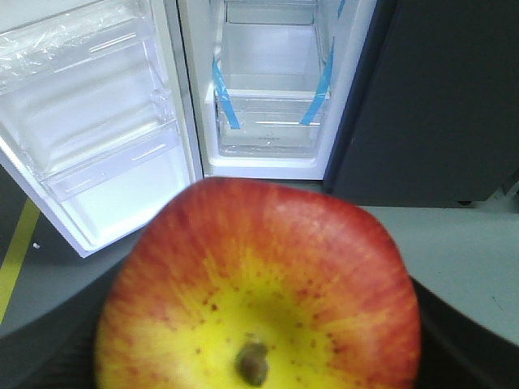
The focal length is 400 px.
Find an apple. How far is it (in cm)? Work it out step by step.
Pixel: (262, 284)
Endpoints: (114, 283), (411, 283)
Size in pixels = 411 − 114 = 297 px
Actual size ≈ 6.4 cm
Depth = focal length × actual size / size in pixels = 400 × 6.4 / 297 = 8.6 cm
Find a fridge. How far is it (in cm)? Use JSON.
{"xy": [134, 99], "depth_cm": 78.0}
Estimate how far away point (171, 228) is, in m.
0.088
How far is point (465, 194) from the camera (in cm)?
117.5
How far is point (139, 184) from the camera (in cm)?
100.0
